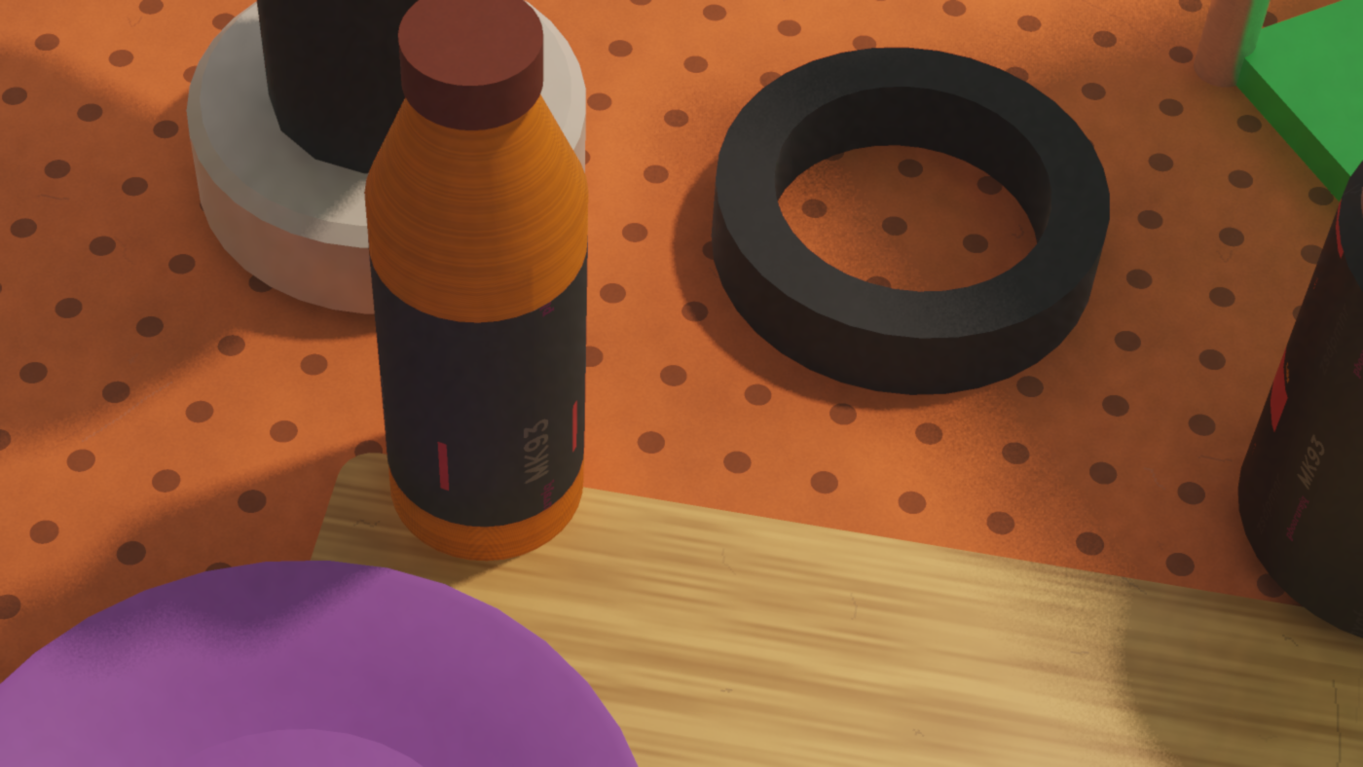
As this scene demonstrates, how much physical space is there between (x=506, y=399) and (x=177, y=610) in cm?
9.5

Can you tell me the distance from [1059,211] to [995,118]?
1.55 inches

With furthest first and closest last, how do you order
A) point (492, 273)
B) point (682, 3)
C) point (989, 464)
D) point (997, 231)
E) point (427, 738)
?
1. point (682, 3)
2. point (997, 231)
3. point (989, 464)
4. point (427, 738)
5. point (492, 273)

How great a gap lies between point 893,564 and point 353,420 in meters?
0.146

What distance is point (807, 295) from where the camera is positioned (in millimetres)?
645

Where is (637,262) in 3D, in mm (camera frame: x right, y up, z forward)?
(-12, 34, 681)

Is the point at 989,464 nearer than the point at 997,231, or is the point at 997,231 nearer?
the point at 989,464

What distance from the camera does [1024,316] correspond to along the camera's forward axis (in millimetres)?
643

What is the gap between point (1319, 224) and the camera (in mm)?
701

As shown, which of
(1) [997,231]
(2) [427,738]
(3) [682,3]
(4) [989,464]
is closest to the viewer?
(2) [427,738]

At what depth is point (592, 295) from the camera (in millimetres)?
673

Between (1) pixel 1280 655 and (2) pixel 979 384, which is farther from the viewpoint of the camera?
(2) pixel 979 384

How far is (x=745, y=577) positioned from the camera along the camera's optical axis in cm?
61.7

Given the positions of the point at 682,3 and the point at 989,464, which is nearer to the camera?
the point at 989,464

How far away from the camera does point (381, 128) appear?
2.093ft

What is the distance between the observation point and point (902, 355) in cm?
64.4

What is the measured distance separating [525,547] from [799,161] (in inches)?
5.97

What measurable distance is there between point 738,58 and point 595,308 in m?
0.106

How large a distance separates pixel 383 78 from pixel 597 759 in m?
0.184

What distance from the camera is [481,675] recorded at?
0.578 m

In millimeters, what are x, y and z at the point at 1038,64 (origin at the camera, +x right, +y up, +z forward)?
(107, 96, 736)

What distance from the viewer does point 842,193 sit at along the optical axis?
2.299 feet

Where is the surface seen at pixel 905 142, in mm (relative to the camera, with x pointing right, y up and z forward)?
(65, 70, 712)
